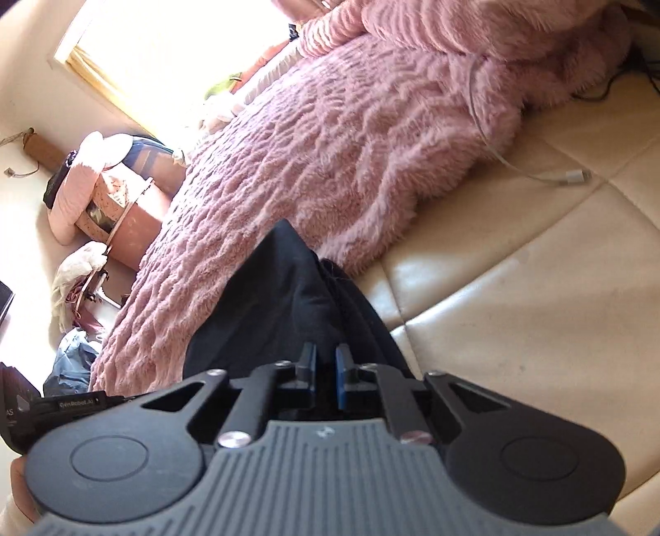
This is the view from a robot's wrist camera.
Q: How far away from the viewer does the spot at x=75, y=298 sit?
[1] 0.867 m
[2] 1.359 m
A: 2
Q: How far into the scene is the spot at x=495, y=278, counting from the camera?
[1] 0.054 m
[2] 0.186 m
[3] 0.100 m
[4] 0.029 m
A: 2
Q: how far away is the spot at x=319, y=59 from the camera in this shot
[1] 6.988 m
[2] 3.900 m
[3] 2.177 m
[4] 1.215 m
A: 4
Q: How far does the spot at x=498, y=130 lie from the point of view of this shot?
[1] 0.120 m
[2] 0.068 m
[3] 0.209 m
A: 3
